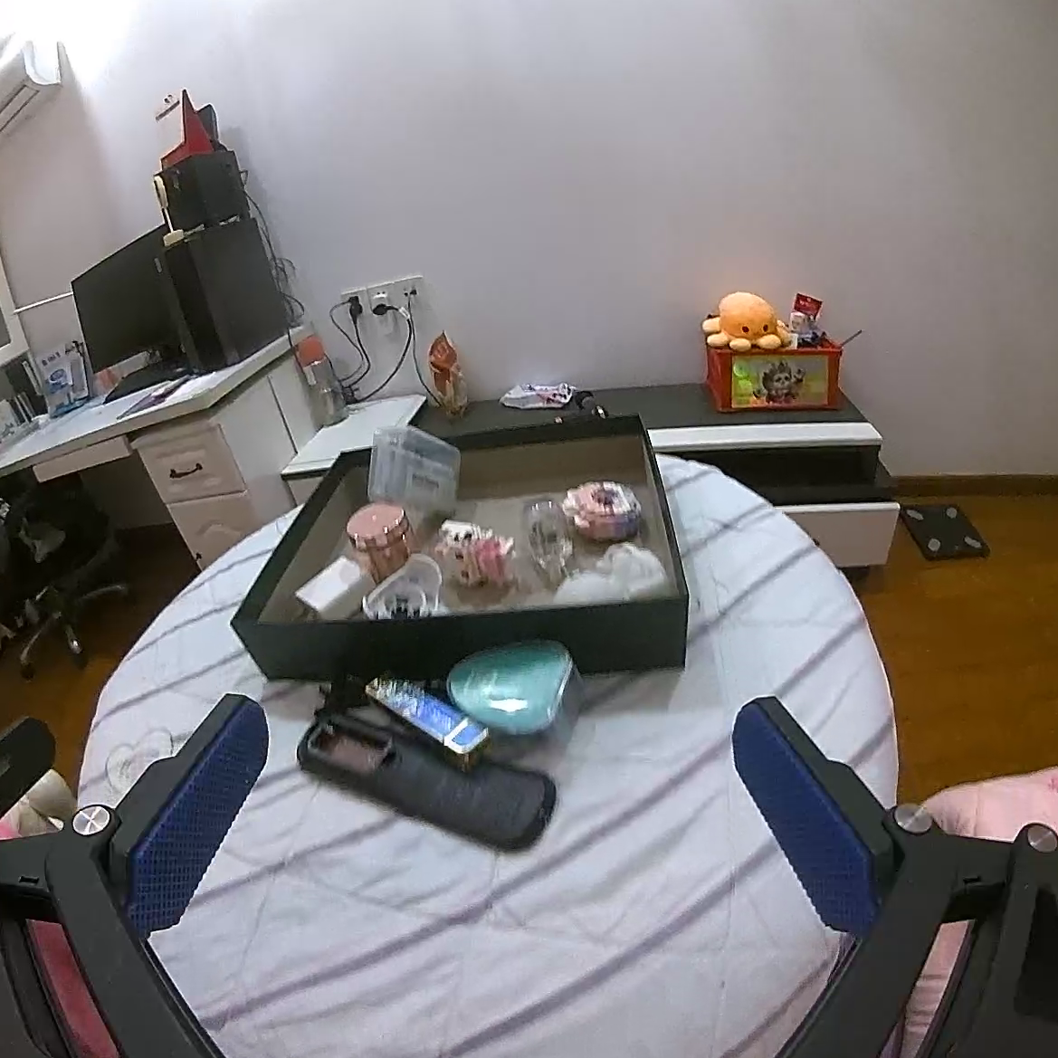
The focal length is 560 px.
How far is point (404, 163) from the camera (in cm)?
119.9
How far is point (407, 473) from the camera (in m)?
0.414
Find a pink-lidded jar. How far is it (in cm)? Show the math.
Position in the image: (378, 530)
Edge pixels: (358, 553), (408, 520)
Apparent size = √((408 − 358)² + (553 − 520)²) = 60 px
Real size ≈ 4.3 cm
Distance = focal length × real size ÷ apparent size = 560 × 4.3 ÷ 60 = 40.1 cm
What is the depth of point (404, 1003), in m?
0.174
